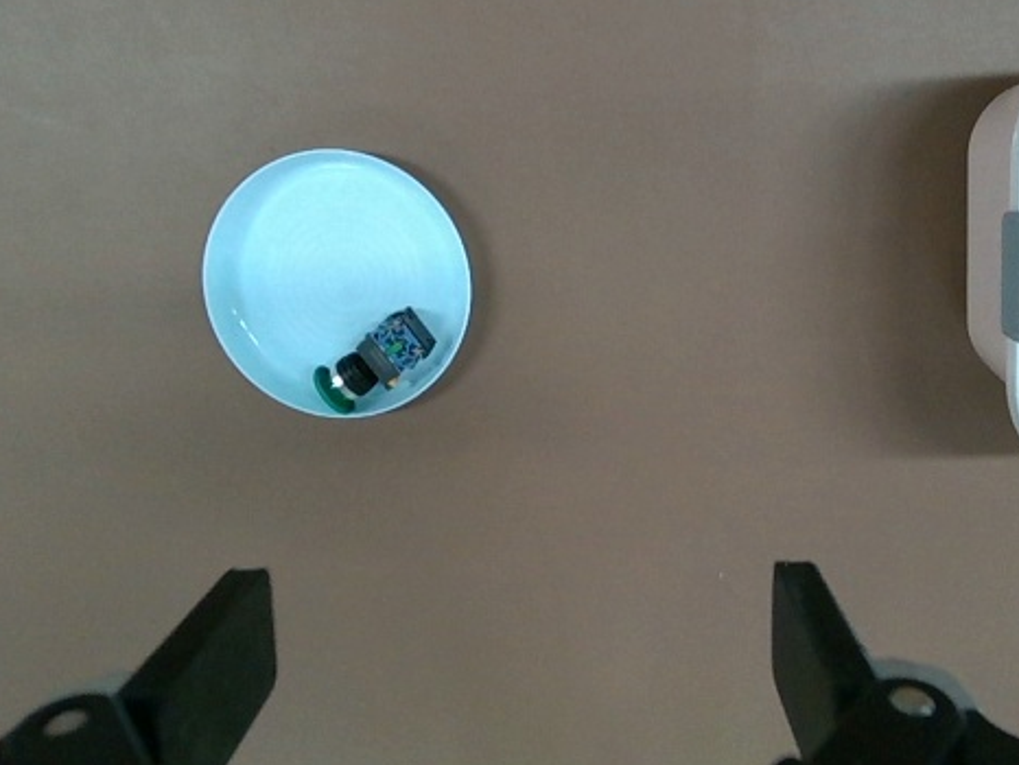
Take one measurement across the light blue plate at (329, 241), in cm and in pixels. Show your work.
Real span ≈ 18.5 cm
Edge pixels: (204, 283), (471, 283)
Apparent span = 471 − 204 = 267 px
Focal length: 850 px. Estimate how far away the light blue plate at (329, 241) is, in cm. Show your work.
Distance from the camera = focal length × real span / apparent span = 850 × 18.5 / 267 = 58.9 cm
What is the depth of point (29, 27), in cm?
57.3
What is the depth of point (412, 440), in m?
0.604
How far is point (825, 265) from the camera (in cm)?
56.5
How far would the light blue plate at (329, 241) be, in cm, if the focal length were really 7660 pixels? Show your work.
Distance from the camera = focal length × real span / apparent span = 7660 × 18.5 / 267 = 530.7 cm
